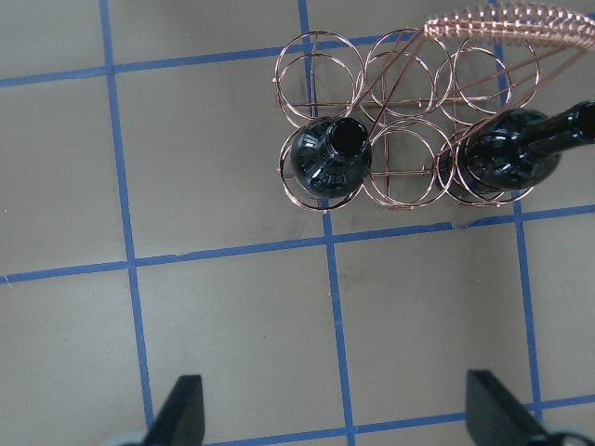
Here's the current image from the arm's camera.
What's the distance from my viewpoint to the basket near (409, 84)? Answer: 20.7 in
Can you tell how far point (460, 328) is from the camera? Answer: 20.8 in
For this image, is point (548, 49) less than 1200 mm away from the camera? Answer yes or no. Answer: yes
